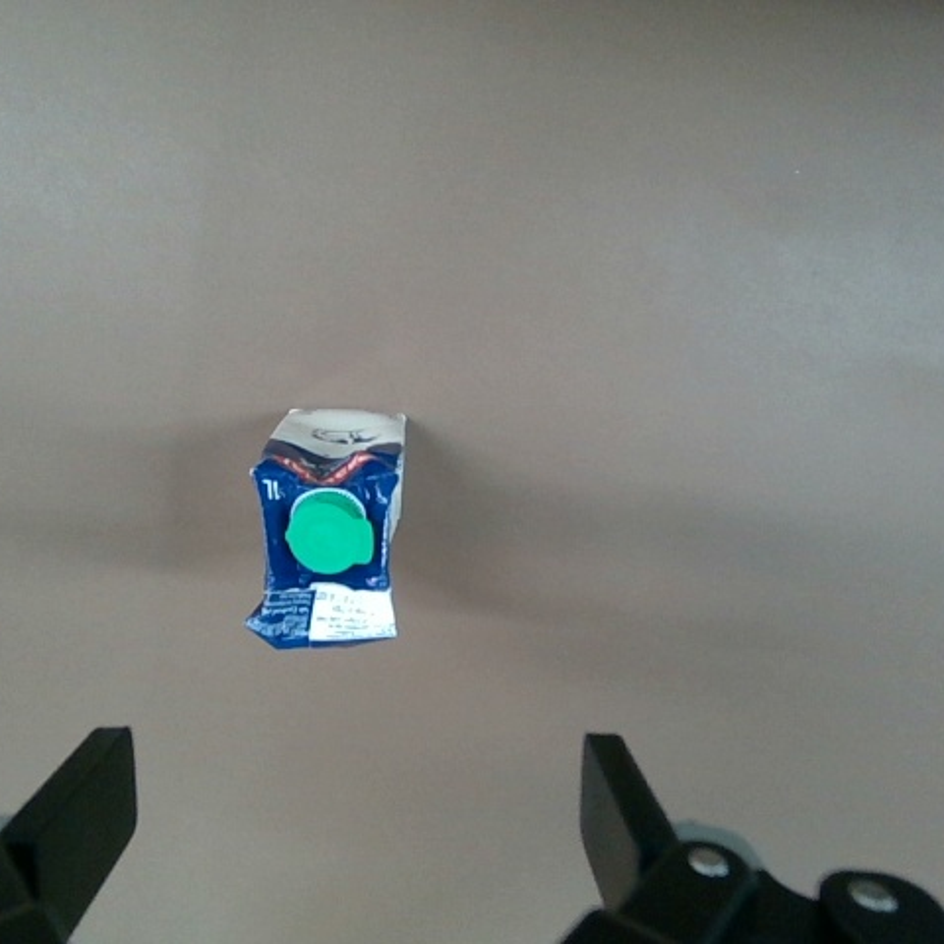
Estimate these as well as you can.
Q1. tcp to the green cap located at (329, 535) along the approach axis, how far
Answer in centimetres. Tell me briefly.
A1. About 15.4 centimetres, forward only.

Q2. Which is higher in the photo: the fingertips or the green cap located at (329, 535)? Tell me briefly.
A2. The green cap located at (329, 535) is higher in the photo.

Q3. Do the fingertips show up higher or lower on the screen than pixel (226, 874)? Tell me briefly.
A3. The fingertips are higher in the picture.

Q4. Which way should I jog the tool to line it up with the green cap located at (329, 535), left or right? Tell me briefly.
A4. Hmm, left.

